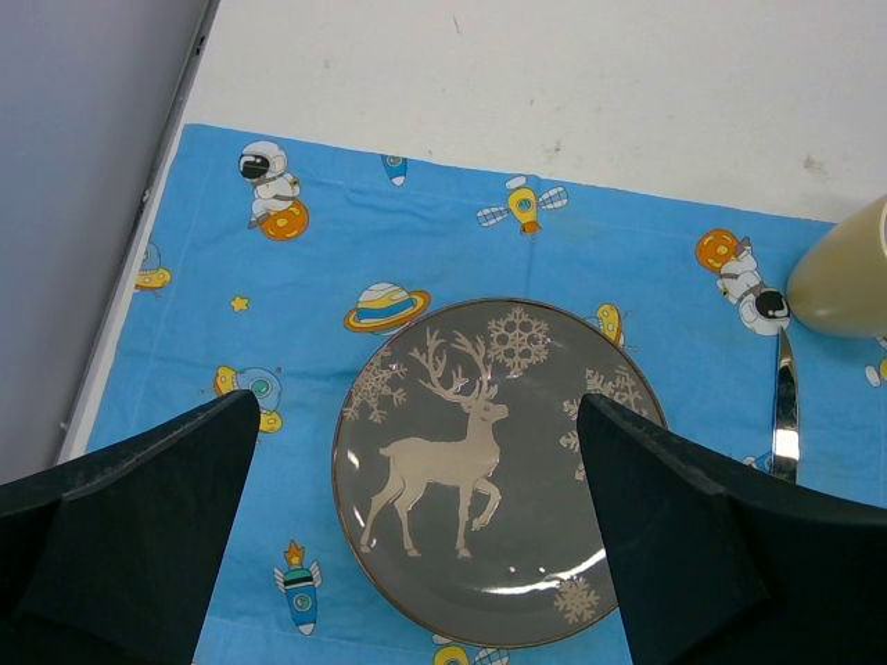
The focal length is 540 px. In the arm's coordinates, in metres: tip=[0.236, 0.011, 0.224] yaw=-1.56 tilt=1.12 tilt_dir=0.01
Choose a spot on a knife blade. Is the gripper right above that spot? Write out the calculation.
Knife blade: at (786, 416)
Going straight down, the gripper lands at: (427, 442)
Error right in the image ~ 0.241 m
Error up in the image ~ 0.018 m
Image right, in the arm's axes = (cos(yaw), sin(yaw)) = (cos(-1.56), sin(-1.56)) = (0.011, -1.000)
Image up, in the arm's axes = (-sin(yaw), cos(yaw)) = (1.000, 0.011)
Move = error right * image right + error up * image up = 0.241 * (0.011, -1.000) + 0.018 * (1.000, 0.011) = (0.021, -0.241) m
Goal = tip + move = (0.236, 0.011) + (0.021, -0.241) = (0.257, -0.230) m
Length of the move = sqrt(0.021**2 + (-0.241)**2) = 0.242 m
Lined up (within 0.02 m)? 0.242 >= 0.02, so no
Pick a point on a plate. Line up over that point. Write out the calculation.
Plate: at (499, 471)
Going straight down, the gripper lands at: (427, 442)
Error right in the image ~ 0.047 m
Error up in the image ~ -0.018 m
Image right, in the arm's axes = (cos(yaw), sin(yaw)) = (cos(-1.56), sin(-1.56)) = (0.011, -1.000)
Image up, in the arm's axes = (-sin(yaw), cos(yaw)) = (1.000, 0.011)
Move = error right * image right + error up * image up = 0.047 * (0.011, -1.000) + (-0.018) * (1.000, 0.011) = (-0.017, -0.047) m
Goal = tip + move = (0.236, 0.011) + (-0.017, -0.047) = (0.219, -0.036) m
Length of the move = sqrt((-0.017)**2 + (-0.047)**2) = 0.050 m
Already lined up (within 0.02 m)? 0.050 >= 0.02, so no
